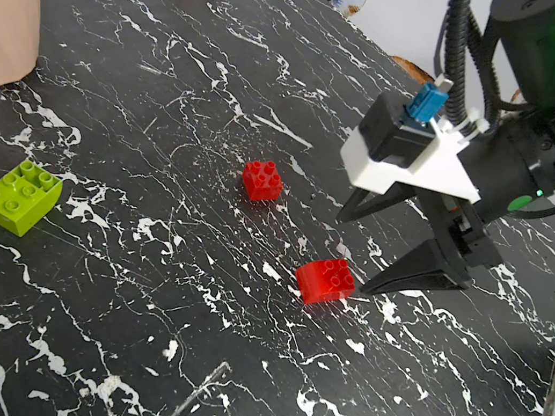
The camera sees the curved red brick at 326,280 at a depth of 0.316 m.
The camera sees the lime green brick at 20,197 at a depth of 0.265 m.
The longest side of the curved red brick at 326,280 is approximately 0.050 m.
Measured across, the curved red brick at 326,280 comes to 0.035 m.
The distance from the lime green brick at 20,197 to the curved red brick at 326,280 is 0.246 m.
